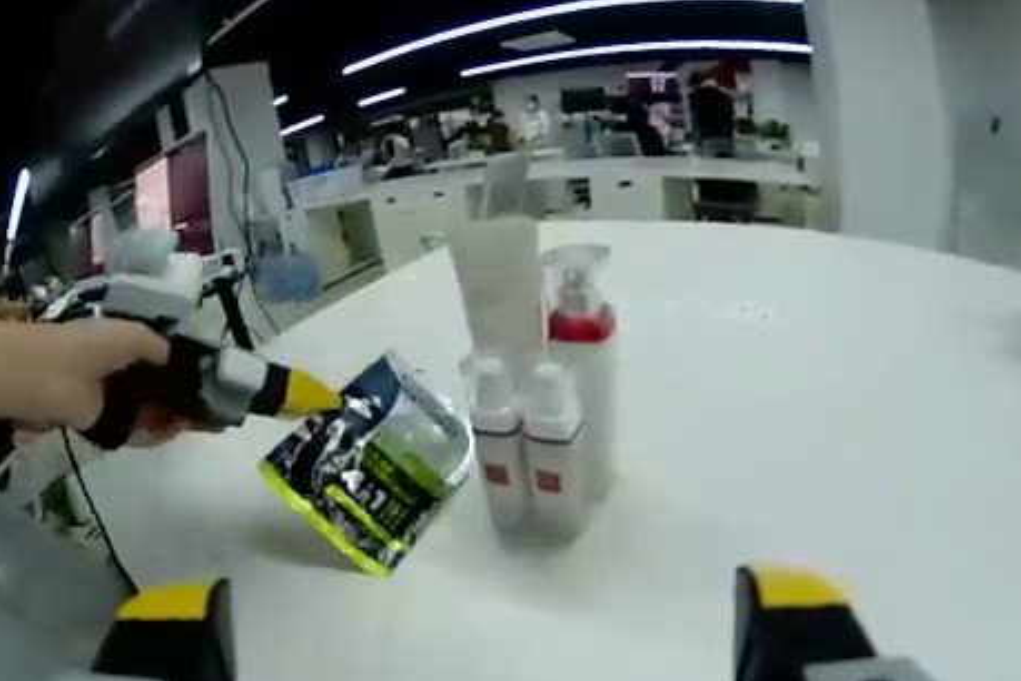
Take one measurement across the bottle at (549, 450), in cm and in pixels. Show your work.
Physical size ≈ 3.1 cm
Opposite edges: (528, 453), (583, 447)
Apparent size = √((583 - 528)² + (453 - 447)²) = 55 px
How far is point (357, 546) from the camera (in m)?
0.28
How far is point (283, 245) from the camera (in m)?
3.53
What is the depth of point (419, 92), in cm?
489.4
